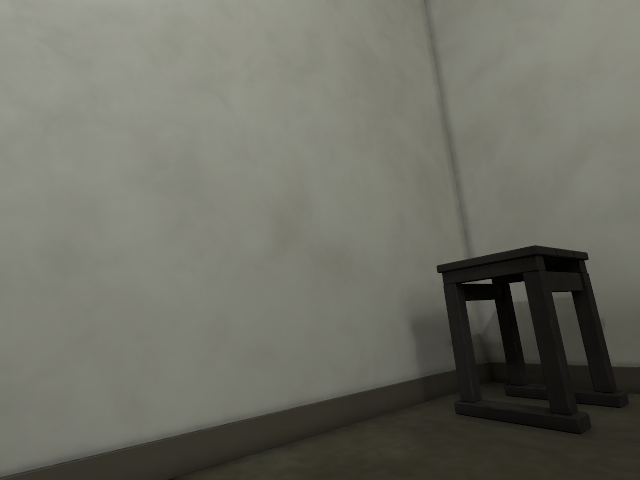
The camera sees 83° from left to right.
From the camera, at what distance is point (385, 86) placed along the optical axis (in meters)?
1.583

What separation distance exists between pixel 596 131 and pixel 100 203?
1.594 meters

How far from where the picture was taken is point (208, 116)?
103.1cm

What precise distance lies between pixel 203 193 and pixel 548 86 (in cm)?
139.6

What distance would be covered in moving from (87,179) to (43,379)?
42.0 cm

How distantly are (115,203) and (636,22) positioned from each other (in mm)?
1725

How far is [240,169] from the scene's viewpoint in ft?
3.456

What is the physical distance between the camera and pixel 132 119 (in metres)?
0.902

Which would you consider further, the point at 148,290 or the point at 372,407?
the point at 372,407

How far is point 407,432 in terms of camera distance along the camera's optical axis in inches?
37.40

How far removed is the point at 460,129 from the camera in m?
1.747

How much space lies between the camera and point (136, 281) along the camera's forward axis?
0.824 meters

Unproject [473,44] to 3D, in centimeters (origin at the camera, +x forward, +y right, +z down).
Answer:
(172.4, 73.0, -93.0)

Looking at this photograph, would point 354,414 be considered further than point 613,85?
No

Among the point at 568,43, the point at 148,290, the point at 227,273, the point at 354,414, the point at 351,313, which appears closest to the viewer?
the point at 148,290

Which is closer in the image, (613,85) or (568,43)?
(613,85)

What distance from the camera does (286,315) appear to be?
1.033 meters

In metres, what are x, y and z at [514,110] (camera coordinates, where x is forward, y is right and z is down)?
(1.543, 0.829, -0.552)

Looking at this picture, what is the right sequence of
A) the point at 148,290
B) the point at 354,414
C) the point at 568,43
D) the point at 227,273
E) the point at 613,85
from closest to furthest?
the point at 148,290, the point at 227,273, the point at 354,414, the point at 613,85, the point at 568,43

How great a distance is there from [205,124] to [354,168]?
0.558 m

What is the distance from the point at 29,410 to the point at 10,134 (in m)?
0.548

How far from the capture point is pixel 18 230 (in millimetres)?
719

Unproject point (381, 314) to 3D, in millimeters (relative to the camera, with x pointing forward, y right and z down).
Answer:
(1255, 213, 258)
